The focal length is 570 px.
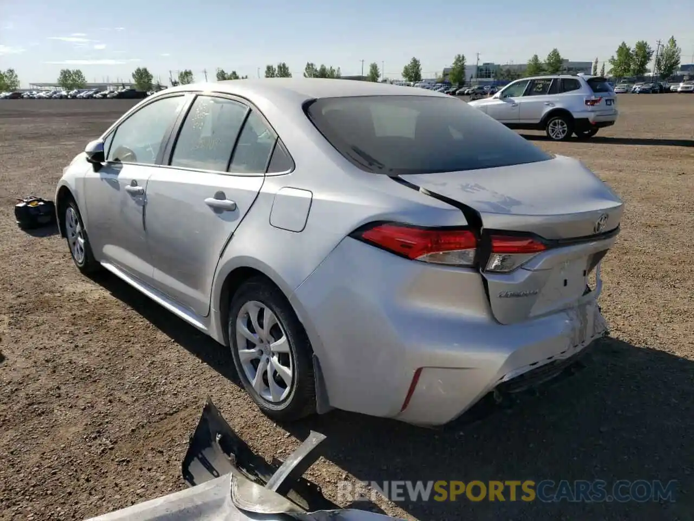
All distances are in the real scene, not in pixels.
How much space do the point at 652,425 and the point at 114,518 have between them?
2522mm

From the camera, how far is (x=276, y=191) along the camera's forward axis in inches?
106

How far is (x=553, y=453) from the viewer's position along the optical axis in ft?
8.75

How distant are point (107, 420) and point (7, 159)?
1279 cm

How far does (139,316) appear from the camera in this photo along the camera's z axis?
421 cm

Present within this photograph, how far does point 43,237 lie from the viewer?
6.30m

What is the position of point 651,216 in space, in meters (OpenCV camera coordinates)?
(3.68, -0.53, 6.84)

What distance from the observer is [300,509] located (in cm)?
200

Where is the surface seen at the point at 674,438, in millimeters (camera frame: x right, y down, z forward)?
(1593, 863, 2754)

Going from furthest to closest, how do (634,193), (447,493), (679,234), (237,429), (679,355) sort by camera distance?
(634,193)
(679,234)
(679,355)
(237,429)
(447,493)

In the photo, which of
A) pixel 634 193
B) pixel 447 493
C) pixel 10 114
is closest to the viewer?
pixel 447 493

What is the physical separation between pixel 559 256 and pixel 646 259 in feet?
11.7

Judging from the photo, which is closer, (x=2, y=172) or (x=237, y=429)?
(x=237, y=429)

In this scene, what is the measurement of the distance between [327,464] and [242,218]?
1241 mm

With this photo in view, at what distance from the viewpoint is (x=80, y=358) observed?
11.8 feet

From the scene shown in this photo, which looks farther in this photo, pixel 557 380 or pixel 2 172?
pixel 2 172

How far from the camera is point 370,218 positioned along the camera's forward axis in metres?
2.27

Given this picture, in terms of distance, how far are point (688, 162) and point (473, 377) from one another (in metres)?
10.8

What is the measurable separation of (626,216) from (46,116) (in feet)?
118

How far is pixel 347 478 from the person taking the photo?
2529mm

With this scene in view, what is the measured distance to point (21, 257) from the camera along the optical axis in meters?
5.60

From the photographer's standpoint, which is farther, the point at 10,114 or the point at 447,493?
the point at 10,114

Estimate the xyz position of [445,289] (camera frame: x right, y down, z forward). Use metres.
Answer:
(0.38, 0.11, 2.18)
